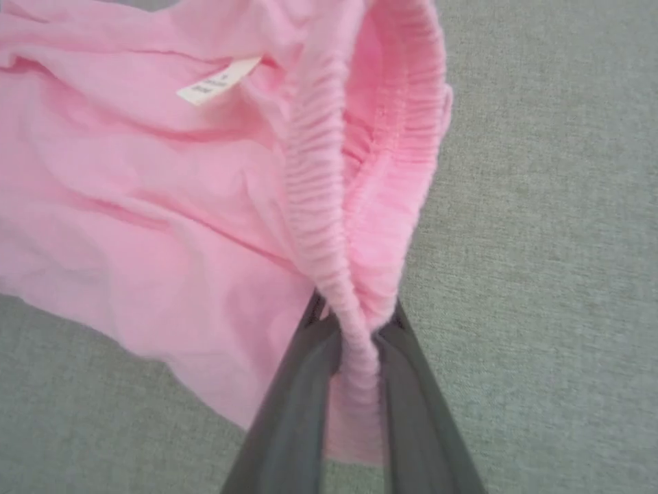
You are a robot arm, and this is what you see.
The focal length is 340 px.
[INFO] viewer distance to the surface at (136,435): 141 mm
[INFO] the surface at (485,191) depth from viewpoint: 152 mm
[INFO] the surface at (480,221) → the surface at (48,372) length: 204 mm
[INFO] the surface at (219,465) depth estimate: 133 mm
